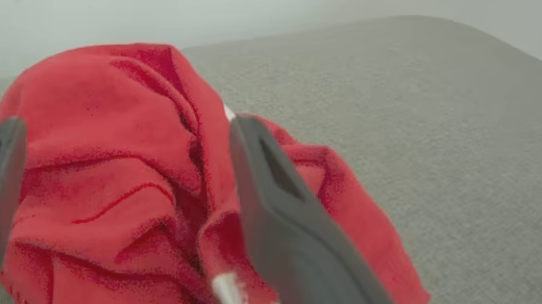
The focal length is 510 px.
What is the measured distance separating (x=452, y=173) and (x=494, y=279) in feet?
0.283

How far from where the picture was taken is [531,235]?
33.2 cm

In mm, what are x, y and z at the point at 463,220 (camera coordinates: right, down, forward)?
(103, 37, 320)

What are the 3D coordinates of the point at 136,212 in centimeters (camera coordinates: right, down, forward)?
(-4.0, 1.9, 15.1)

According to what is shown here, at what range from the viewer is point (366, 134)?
36.5cm

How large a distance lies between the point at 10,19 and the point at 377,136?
33.7 centimetres

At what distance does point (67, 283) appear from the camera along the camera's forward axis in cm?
14.1

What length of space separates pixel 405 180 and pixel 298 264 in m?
0.263

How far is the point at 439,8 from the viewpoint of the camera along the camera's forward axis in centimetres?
89.3

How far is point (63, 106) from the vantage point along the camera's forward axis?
0.549ft

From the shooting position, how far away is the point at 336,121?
370mm

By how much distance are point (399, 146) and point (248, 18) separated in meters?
0.334

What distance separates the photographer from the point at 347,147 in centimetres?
34.3

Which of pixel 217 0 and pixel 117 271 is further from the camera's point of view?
pixel 217 0

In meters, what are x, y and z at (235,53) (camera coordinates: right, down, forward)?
(-0.029, -0.082, 0.427)

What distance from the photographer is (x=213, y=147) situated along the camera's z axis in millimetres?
178

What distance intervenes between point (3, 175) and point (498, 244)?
288mm

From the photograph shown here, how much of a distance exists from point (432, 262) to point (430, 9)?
0.680 m

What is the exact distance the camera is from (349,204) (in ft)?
0.700
